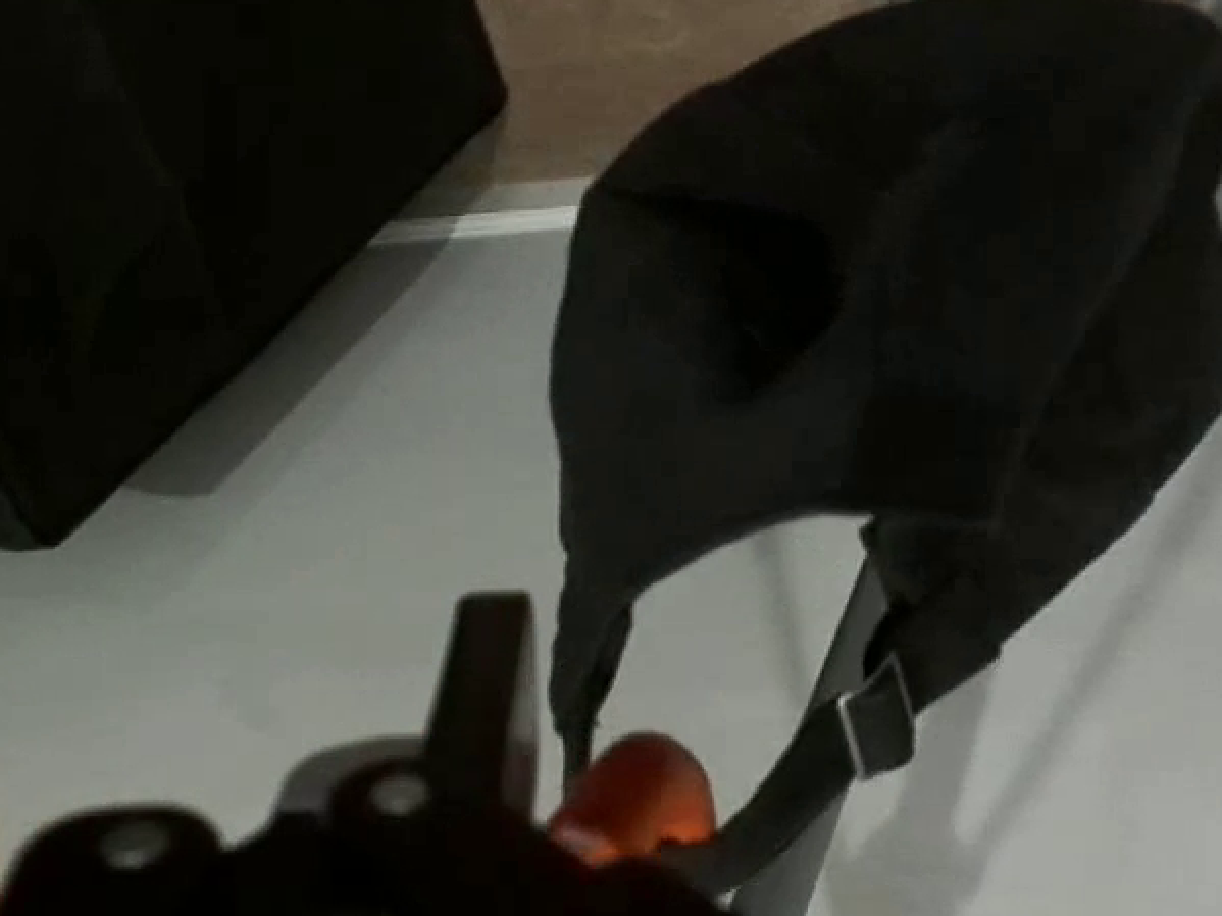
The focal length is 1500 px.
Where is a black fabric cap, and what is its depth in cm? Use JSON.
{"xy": [968, 288], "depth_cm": 26.0}
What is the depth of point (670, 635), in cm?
93.0
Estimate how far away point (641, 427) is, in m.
0.271
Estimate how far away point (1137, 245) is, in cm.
28.3
